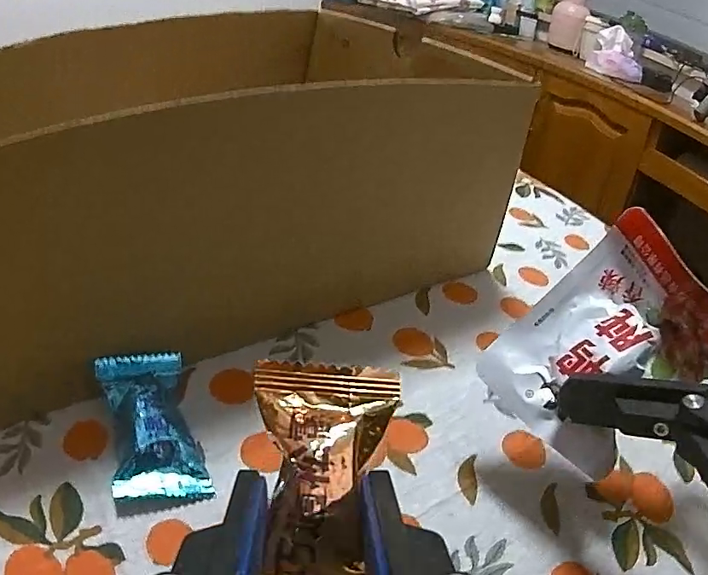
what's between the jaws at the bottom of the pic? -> a shiny copper-colored foil packet is between them.
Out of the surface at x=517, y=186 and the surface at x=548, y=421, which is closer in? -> Of the surface at x=548, y=421 and the surface at x=517, y=186, the one nearer the lens is the surface at x=548, y=421.
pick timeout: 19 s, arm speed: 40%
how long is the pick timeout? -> 19 s
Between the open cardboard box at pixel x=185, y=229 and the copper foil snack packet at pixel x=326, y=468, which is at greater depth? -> Between the copper foil snack packet at pixel x=326, y=468 and the open cardboard box at pixel x=185, y=229, the one that lies farther from the camera is the open cardboard box.
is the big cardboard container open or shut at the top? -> it's open at the top.
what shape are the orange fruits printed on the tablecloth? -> round, roughly oval
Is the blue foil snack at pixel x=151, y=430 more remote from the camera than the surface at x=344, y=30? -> No
